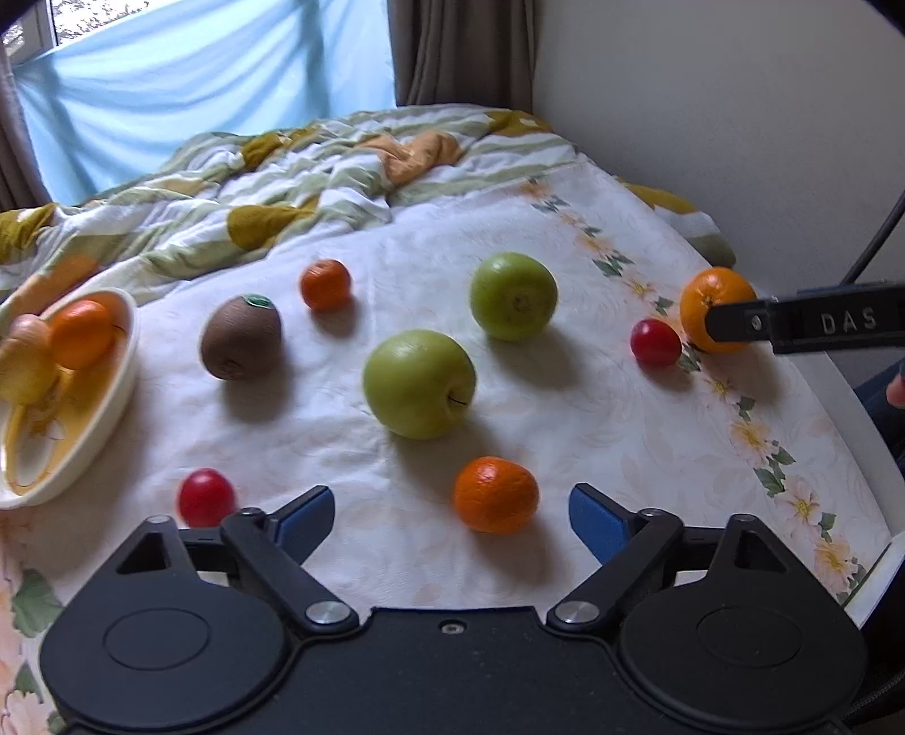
If you read the image row by row starting at the top edge, which of the kiwi or the small orange located at (x=495, y=493) comes up first?
the kiwi
If this photo were flipped vertically, top to bottom, would the small orange located at (x=495, y=493) be on the left or right side of the kiwi?
right
With the camera turning rightward, would whatever is at the centre of the current view leave the shot earlier or later than the kiwi?
later
